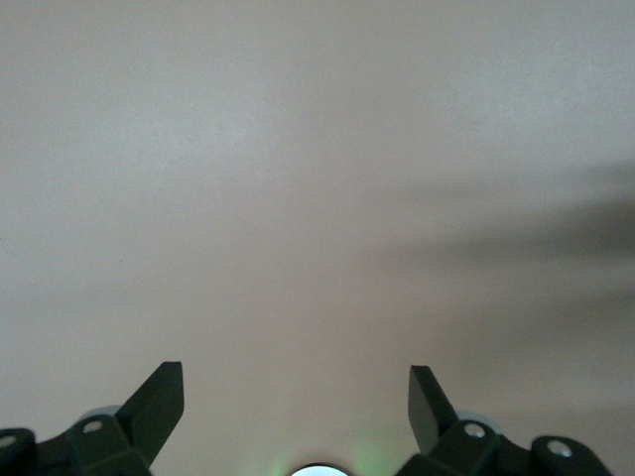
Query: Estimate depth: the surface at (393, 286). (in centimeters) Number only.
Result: 61
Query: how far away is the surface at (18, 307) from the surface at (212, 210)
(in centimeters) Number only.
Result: 37
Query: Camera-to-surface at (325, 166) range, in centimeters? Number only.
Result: 57
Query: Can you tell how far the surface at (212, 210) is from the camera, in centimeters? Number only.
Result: 59
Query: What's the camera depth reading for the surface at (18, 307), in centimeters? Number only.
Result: 63
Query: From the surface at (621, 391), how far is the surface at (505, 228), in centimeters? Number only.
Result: 35
